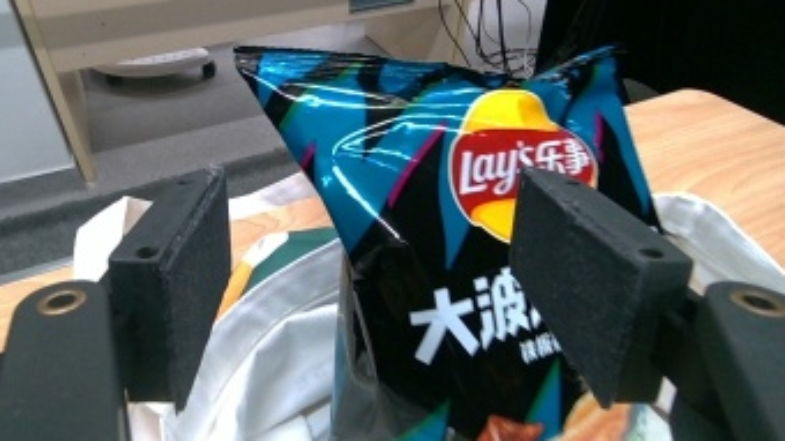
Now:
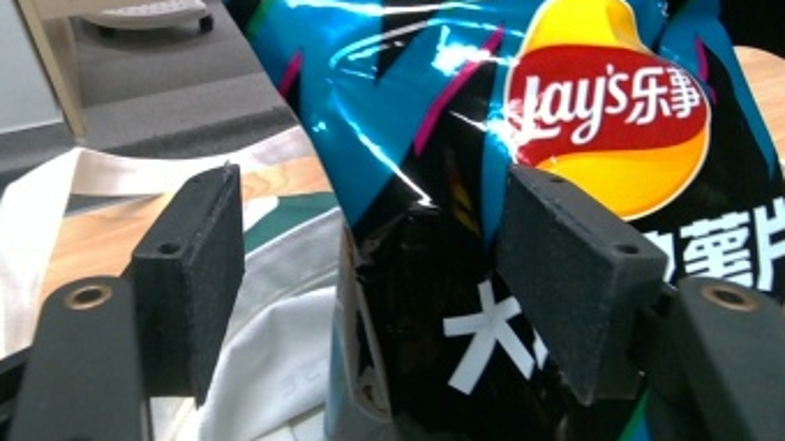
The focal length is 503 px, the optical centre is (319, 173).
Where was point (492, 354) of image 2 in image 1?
[444, 336]
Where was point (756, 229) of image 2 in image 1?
hidden
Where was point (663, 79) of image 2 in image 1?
[560, 148]
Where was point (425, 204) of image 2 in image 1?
[396, 238]
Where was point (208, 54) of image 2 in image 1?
[211, 98]
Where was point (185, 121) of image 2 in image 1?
[191, 163]
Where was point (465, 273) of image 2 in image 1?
[422, 283]
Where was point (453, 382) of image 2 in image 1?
[418, 356]
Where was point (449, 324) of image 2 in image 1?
[413, 316]
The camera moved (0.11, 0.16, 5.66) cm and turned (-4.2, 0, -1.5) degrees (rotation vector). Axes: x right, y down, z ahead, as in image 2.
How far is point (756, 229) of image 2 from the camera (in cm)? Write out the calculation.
In image 1: hidden, so can't triangulate
Estimated depth: about 12.8 cm
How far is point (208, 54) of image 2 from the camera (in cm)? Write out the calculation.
In image 1: (211, 98)
Lens distortion: small
Without the rotation = (211, 98) rotated by (4.2, 0, 1.5) degrees = (212, 57)
Parallax in x = 212 - 208 = 4 px, too small to triangulate
Estimated depth: about 162.7 cm
